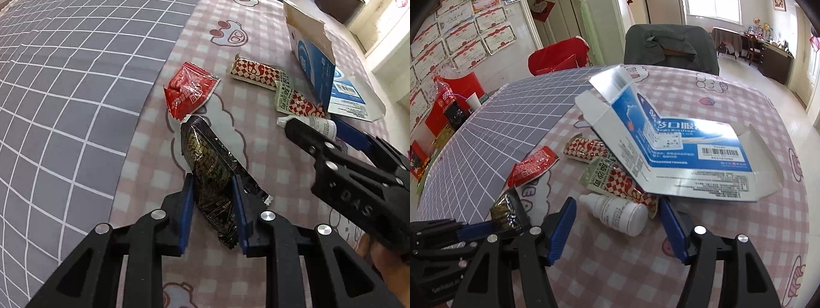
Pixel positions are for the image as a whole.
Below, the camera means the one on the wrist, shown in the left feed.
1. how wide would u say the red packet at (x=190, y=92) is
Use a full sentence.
The width across the red packet at (x=190, y=92) works out to 3.5 cm.
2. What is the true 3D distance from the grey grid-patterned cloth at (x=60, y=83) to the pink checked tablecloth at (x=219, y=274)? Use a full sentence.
The distance of the grey grid-patterned cloth at (x=60, y=83) from the pink checked tablecloth at (x=219, y=274) is about 21.9 cm.
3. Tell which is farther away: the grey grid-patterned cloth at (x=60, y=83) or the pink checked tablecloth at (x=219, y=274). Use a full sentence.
Of the pair the grey grid-patterned cloth at (x=60, y=83) and the pink checked tablecloth at (x=219, y=274), the one farther out is the grey grid-patterned cloth.
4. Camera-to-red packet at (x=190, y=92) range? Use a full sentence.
Relative to the camera, the red packet at (x=190, y=92) sits at a depth of 14.7 cm.
